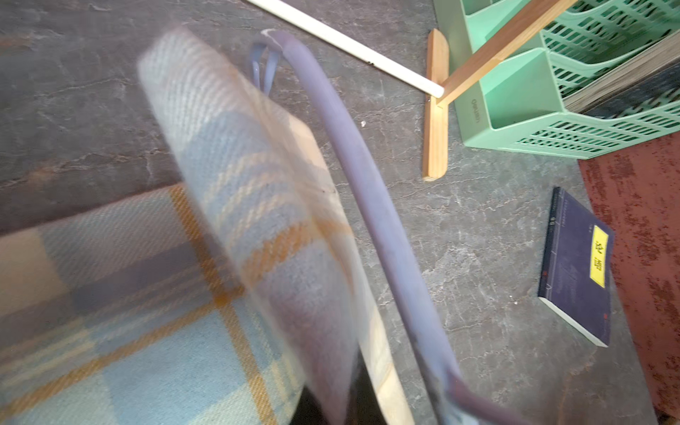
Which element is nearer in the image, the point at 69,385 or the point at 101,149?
the point at 69,385

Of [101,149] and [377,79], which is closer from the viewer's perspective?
[101,149]

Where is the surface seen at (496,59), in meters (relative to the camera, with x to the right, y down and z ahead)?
(0.165, -0.147, 0.246)

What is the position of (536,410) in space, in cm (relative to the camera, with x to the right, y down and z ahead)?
(23.8, 22.3, 28.4)

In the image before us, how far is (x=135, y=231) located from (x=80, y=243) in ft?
0.095

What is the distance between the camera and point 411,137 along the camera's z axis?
30.3 cm

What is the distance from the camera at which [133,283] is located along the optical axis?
0.531ft

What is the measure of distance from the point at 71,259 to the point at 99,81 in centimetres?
13.4

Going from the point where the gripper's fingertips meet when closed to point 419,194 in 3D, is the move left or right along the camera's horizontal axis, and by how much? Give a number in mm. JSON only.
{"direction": "right", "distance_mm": 99}

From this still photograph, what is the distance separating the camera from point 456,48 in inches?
13.47

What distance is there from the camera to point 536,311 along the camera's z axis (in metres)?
0.320

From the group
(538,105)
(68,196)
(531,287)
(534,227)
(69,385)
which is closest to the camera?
(69,385)

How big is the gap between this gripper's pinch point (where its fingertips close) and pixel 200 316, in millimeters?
126

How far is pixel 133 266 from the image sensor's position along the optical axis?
16.4 cm

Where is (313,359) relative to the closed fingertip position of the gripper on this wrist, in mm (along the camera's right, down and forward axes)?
(-7, -9, -23)

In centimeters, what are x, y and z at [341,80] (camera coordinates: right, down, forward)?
(0.5, -14.4, 28.1)

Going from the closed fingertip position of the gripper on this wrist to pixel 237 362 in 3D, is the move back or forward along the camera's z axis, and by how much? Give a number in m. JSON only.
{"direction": "forward", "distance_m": 0.074}

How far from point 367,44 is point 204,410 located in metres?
0.381

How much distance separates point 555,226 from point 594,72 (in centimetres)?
21.4

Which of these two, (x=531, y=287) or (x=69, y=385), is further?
(x=531, y=287)

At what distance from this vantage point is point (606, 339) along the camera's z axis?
33.9 cm

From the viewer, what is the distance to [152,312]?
0.162 metres

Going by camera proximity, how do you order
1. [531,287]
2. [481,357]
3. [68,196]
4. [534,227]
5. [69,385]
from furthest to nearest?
[534,227]
[531,287]
[481,357]
[68,196]
[69,385]

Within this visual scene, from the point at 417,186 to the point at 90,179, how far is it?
0.990 ft

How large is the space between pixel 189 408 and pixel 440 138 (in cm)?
34.2

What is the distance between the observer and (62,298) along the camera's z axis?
0.146 metres

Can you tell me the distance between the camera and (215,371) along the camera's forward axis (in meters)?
0.164
